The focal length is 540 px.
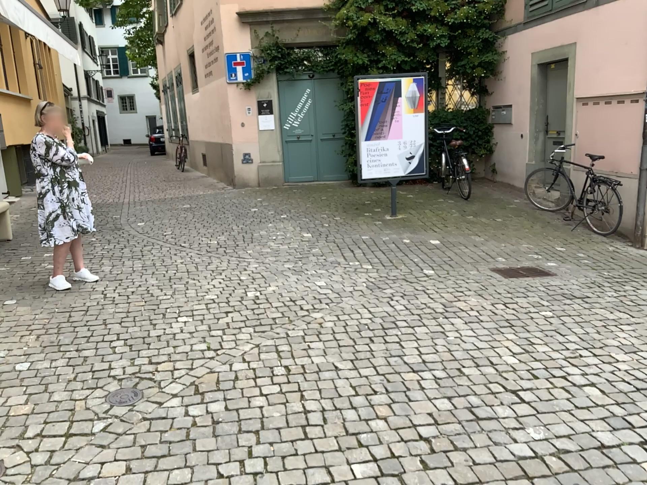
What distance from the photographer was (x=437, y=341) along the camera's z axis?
3.62m

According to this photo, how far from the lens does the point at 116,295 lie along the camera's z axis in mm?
4543

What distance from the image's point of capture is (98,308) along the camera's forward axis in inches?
167

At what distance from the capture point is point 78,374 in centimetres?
315

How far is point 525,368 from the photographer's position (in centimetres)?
321

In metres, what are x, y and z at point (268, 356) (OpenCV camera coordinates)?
(-0.32, 0.72, 3.41)

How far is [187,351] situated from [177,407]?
0.71m

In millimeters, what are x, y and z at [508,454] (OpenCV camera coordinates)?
(841, 939, 2393)

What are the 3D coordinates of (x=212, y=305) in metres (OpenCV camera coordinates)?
(-0.85, 0.50, 4.33)

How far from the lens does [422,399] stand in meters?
2.86

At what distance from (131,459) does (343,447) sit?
93 cm

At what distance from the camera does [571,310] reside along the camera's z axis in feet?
13.9

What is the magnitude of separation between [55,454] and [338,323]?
6.79 ft

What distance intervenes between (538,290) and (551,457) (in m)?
2.56

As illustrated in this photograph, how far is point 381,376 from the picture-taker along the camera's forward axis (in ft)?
10.3

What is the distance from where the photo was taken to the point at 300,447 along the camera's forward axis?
2438 mm

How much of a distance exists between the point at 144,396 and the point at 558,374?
236 centimetres
